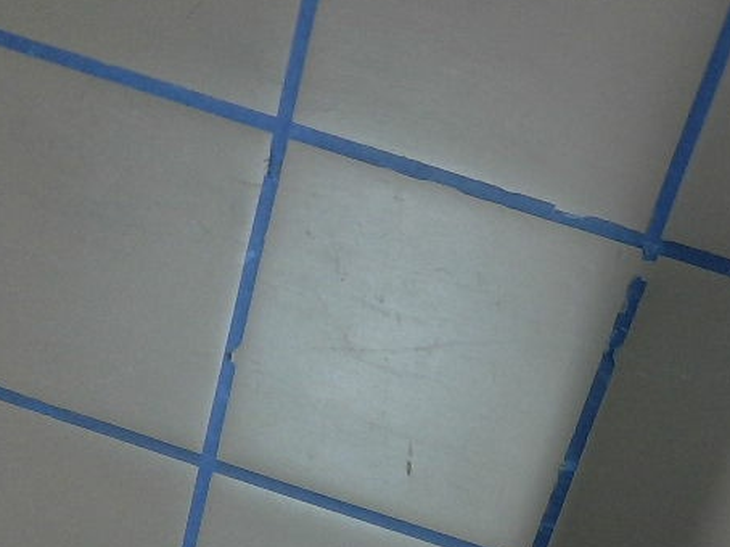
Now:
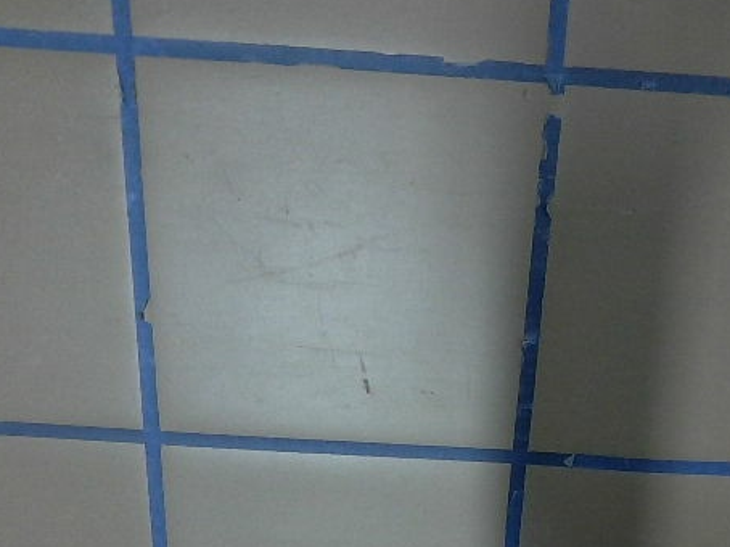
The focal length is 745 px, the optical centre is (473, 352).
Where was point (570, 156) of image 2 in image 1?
[646, 316]
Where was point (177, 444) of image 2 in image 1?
[226, 475]
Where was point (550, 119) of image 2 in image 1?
[637, 280]
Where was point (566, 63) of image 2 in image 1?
[664, 236]
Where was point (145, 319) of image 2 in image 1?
[231, 360]
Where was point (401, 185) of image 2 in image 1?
[488, 303]
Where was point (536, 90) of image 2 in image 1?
[630, 253]
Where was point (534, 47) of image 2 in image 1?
[638, 216]
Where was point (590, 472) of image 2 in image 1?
out of view
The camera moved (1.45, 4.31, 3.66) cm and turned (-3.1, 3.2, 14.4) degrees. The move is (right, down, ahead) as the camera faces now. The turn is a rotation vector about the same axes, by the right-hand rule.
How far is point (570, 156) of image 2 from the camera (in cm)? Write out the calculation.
Match in image 1: (646, 316)
Lens distortion: small
With the camera's turn undone = (646, 316) rotated by (3.1, -3.2, -14.4) degrees = (585, 240)
Parallax in y = 240 - 156 = 84 px
Pixels from centre = 240 - 352 = -112 px
Depth = (focal length × move down - pixels from centre × move ahead) / parallax = (745 × 4.31 - (-112) × 3.66) / 84 = (3210.95 - (-409.92)) / 84 = 3620.87 / 84 = 43.1 cm
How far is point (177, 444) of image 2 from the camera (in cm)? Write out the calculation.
Match in image 1: (226, 475)
Lens distortion: small
With the camera's turn undone = (226, 475) rotated by (3.1, -3.2, -14.4) degrees = (216, 499)
Parallax in y = 499 - 444 = 55 px
Pixels from centre = 499 - 352 = 147 px
Depth = (focal length × move down - pixels from centre × move ahead) / parallax = (745 × 4.31 - 147 × 3.66) / 55 = (3210.95 - 538.02) / 55 = 2672.93 / 55 = 48.6 cm
